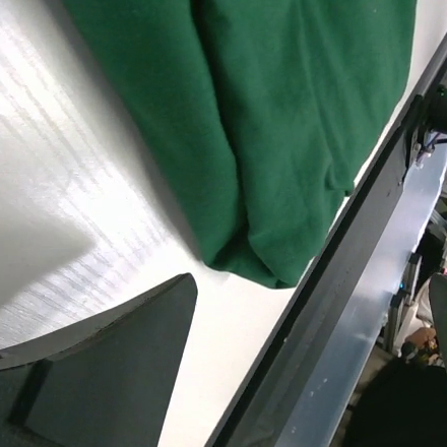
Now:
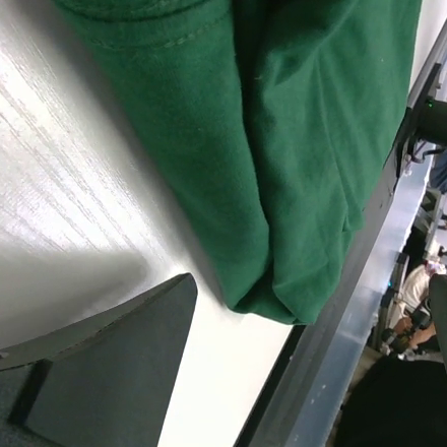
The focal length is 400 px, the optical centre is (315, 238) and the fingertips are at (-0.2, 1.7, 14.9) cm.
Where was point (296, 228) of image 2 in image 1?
[265, 162]
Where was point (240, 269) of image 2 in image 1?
[208, 210]
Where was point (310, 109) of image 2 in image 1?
[287, 42]
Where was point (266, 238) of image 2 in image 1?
[233, 172]
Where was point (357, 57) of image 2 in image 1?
[345, 2]
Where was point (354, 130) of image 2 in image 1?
[342, 83]
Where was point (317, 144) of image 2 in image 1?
[293, 79]
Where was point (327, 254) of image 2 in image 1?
[307, 206]
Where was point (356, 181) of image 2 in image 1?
[345, 139]
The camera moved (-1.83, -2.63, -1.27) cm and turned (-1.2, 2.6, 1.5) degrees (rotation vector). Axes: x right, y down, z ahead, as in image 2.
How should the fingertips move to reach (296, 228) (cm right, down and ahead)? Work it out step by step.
In image 1: (265, 162)
Lens distortion: small
Without the rotation = (265, 162) rotated by (1.2, -2.6, -1.5) degrees = (244, 154)
Parallax in y = 154 - 228 = -74 px
Pixels from centre = 154 - 238 = -84 px
Depth = (focal length * move down - pixels from centre * move ahead) / parallax = (400 * (-2.63) - (-84) * (-1.27)) / (-74) = (-1052 - 106.68) / (-74) = -1158.68 / (-74) = 15.7 cm
Right of the camera = (x - centre x) * depth / focal length = (296 - 315) * 15.7 / 400 = -0.7 cm
Down from the camera = (y - centre y) * depth / focal length = (228 - 238) * 15.7 / 400 = -0.4 cm
From the fingertips = (right, down, depth) - fingertips = (-0.7, -0.4, 15.7) - (-0.2, 1.7, 14.9) = (-0.5, -2.1, 0.8) cm
Between the fingers? no
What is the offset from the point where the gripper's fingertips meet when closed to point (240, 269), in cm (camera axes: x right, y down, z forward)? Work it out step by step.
In image 1: (208, 210)
Lens distortion: small
Without the rotation = (208, 210) rotated by (1.2, -2.6, -1.5) degrees = (187, 204)
Parallax in y = 204 - 269 = -65 px
Pixels from centre = 204 - 238 = -34 px
Depth = (focal length * move down - pixels from centre * move ahead) / parallax = (400 * (-2.63) - (-34) * (-1.27)) / (-65) = (-1052 - 43.18) / (-65) = -1095.18 / (-65) = 16.8 cm
Right of the camera = (x - centre x) * depth / focal length = (240 - 315) * 16.8 / 400 = -3.1 cm
Down from the camera = (y - centre y) * depth / focal length = (269 - 238) * 16.8 / 400 = 1.3 cm
From the fingertips = (right, down, depth) - fingertips = (-3.1, 1.3, 16.8) - (-0.2, 1.7, 14.9) = (-2.9, -0.4, 1.9) cm
Between the fingers? maybe
